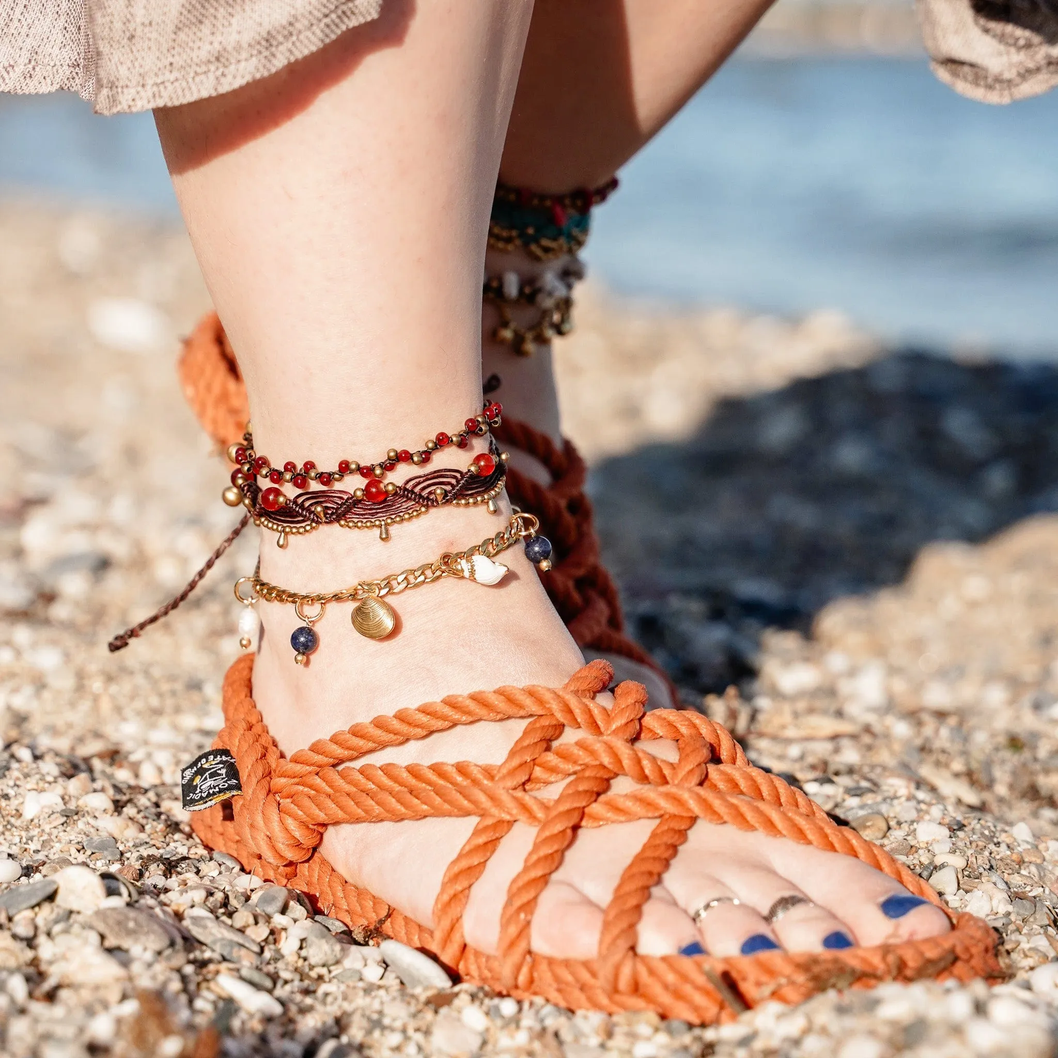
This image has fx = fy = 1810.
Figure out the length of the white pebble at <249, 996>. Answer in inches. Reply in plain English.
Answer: 0.7 in or so.
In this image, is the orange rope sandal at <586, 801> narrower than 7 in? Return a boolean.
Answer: true
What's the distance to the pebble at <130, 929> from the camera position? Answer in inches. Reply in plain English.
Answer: It's 18.3 in away.
